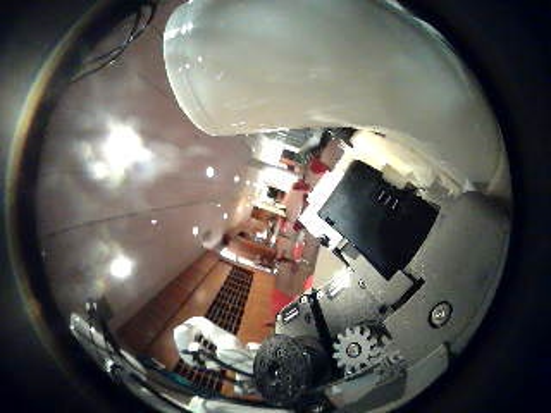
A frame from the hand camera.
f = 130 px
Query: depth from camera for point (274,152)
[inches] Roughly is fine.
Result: 217 inches
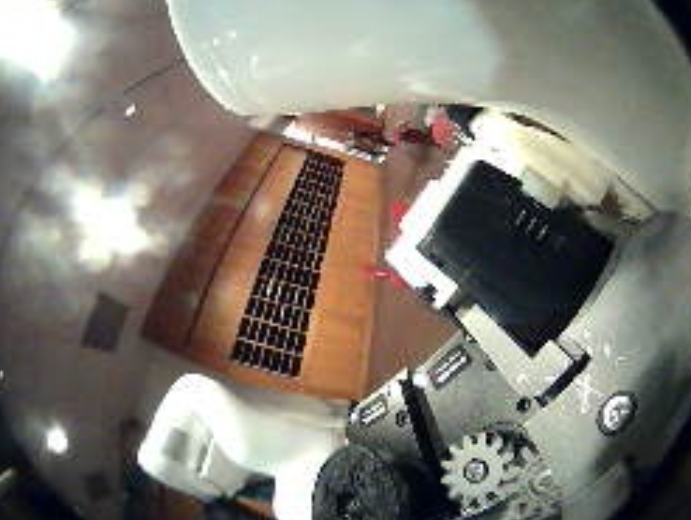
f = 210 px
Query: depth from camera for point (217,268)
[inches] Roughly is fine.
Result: 110 inches
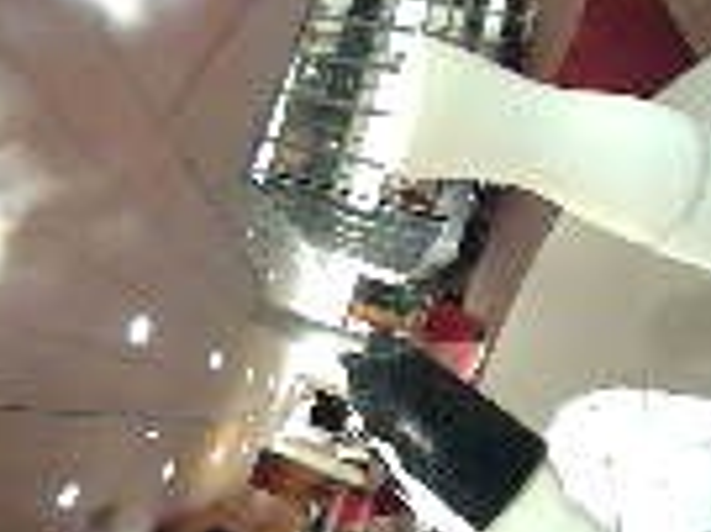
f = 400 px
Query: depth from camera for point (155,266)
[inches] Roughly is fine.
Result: 131 inches
